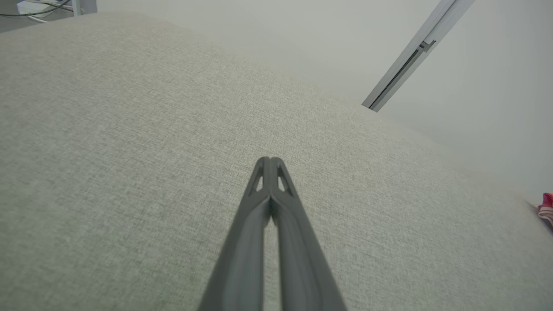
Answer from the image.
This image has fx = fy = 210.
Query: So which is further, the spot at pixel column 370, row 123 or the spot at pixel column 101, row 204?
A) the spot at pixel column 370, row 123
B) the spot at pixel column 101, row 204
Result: A
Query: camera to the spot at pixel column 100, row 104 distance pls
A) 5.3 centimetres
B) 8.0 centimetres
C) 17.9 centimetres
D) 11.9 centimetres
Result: C
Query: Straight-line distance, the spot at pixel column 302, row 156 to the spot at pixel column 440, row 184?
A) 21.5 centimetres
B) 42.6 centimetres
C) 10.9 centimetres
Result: A
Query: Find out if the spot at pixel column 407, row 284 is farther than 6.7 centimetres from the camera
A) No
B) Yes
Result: B
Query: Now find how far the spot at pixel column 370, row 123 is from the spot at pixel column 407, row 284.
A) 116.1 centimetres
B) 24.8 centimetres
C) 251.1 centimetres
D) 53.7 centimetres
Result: B
